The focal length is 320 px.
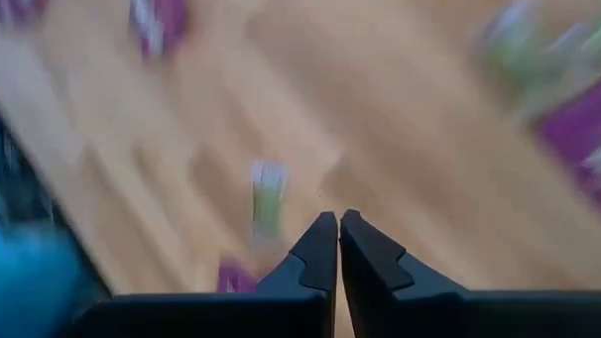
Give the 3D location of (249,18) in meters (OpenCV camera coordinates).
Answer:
(-0.043, -0.128, 0.276)

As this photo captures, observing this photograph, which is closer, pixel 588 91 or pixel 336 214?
pixel 588 91

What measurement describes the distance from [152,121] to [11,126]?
0.264 m

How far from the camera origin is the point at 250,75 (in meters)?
0.280

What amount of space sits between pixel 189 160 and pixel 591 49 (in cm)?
31.0

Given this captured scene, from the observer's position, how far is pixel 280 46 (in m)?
0.266

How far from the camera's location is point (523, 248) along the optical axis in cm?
20.4

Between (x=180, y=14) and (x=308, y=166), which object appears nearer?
(x=308, y=166)

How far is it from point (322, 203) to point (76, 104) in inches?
12.70

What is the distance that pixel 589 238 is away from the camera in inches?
7.43

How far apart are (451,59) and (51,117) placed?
454 mm

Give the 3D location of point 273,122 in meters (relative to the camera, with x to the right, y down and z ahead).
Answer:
(-0.023, -0.039, 0.274)

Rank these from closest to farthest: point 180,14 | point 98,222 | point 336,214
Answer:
point 336,214, point 180,14, point 98,222

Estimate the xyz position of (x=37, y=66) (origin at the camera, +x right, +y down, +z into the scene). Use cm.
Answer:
(-32.9, -12.8, 40.9)

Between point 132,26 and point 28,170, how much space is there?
0.256m

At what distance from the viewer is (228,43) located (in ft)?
0.940

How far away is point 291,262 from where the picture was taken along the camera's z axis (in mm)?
70

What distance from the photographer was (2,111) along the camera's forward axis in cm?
45.0

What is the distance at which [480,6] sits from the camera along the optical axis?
203 mm

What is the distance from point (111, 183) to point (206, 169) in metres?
0.138

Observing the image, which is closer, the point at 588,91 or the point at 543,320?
the point at 543,320

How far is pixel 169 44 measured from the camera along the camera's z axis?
31.3cm

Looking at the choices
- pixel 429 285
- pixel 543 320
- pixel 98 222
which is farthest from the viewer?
pixel 98 222
